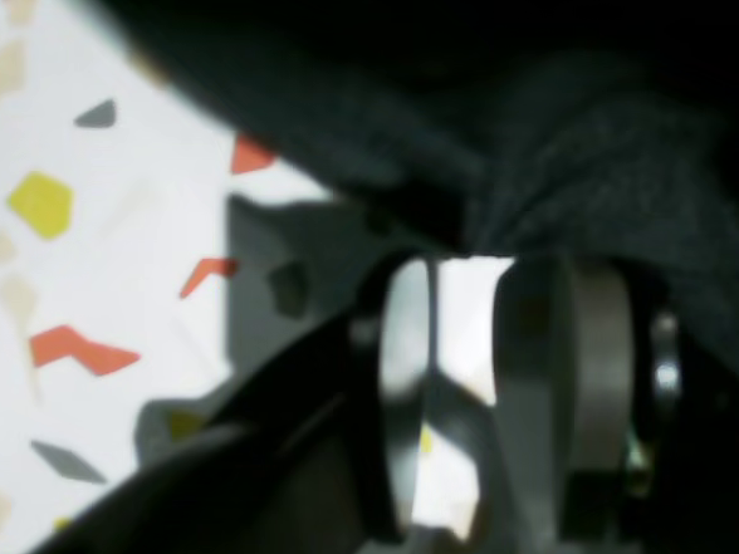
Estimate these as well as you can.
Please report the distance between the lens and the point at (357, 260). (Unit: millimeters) about 128 millimetres
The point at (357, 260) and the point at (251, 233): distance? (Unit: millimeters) about 20 millimetres
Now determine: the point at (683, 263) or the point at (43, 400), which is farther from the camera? the point at (43, 400)
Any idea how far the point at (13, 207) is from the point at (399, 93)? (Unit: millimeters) about 76 millimetres
